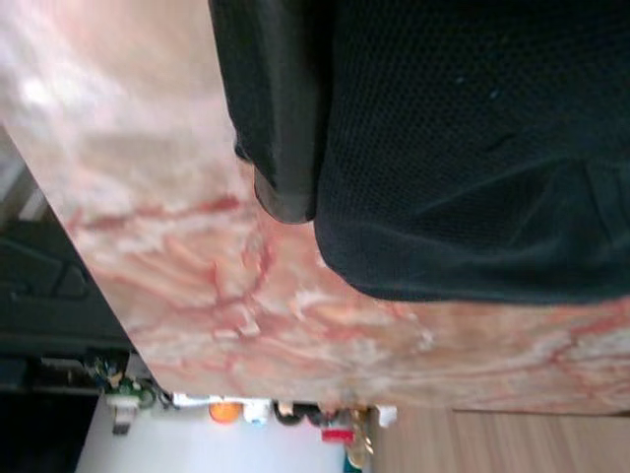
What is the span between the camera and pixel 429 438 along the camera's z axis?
0.995 meters

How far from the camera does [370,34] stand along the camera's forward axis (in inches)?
2.47

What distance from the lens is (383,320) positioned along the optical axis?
393 millimetres

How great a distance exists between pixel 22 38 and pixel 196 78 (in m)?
0.065

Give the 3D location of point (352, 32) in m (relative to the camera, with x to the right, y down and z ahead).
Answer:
(0.006, -0.035, 0.064)

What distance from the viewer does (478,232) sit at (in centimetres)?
8.9

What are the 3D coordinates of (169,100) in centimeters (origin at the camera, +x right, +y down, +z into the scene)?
(-6.4, -6.3, 17.2)

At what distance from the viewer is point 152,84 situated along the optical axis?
0.165 meters

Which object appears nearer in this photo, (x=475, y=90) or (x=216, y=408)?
(x=475, y=90)

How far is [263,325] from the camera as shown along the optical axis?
15.80 inches

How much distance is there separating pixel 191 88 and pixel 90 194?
109mm

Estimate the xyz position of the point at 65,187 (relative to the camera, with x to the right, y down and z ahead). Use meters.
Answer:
(-0.144, -0.031, 0.225)

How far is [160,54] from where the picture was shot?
0.503ft

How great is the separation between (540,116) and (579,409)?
3.147ft

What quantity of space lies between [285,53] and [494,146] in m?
0.041

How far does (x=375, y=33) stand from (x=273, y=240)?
0.211 m

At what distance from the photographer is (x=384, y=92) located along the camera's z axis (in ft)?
0.220

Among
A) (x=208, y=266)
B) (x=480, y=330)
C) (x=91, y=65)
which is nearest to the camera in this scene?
(x=91, y=65)

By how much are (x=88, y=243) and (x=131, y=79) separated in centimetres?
15.5

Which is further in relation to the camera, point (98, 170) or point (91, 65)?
point (98, 170)

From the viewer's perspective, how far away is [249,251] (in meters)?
0.280

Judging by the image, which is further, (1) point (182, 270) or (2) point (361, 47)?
(1) point (182, 270)

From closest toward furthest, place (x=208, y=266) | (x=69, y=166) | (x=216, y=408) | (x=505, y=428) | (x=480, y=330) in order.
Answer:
(x=69, y=166), (x=208, y=266), (x=480, y=330), (x=505, y=428), (x=216, y=408)
